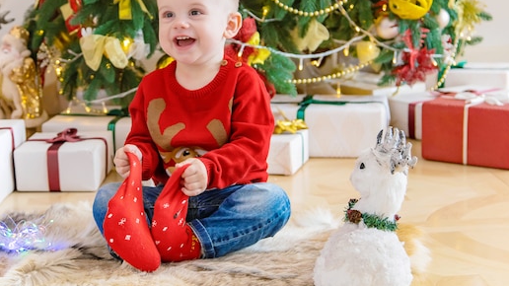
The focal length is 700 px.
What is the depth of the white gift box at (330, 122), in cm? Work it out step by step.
Opposite edges: (273, 111), (389, 111)
True size ≈ 35.7 cm
Apparent size = 389 - 273 = 116 px
Depth = focal length × true size / apparent size = 700 × 35.7 / 116 = 215.4 cm
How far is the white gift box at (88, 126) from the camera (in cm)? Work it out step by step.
Opposite edges: (41, 130), (128, 134)
True size ≈ 27.2 cm
Apparent size = √((128 - 41)² + (134 - 130)²) = 87 px
Depth = focal length × true size / apparent size = 700 × 27.2 / 87 = 218.9 cm
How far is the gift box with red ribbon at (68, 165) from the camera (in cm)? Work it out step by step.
Opposite edges: (13, 161), (112, 161)
True size ≈ 26.6 cm
Apparent size = 112 - 13 = 99 px
Depth = focal length × true size / apparent size = 700 × 26.6 / 99 = 188.1 cm
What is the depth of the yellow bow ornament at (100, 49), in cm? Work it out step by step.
Opposite edges: (82, 54), (126, 54)
True size ≈ 13.0 cm
Apparent size = 126 - 82 = 44 px
Depth = focal length × true size / apparent size = 700 × 13.0 / 44 = 206.8 cm
